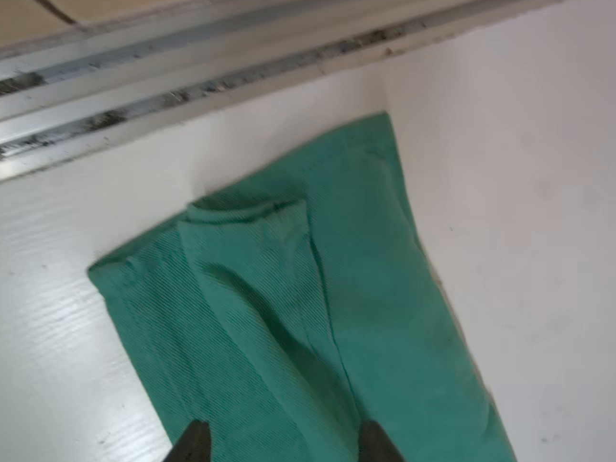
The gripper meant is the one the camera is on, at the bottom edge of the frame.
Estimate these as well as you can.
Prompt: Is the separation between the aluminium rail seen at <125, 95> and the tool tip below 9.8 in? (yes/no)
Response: yes

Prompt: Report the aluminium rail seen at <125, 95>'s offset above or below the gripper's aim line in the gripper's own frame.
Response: up 3.2 in

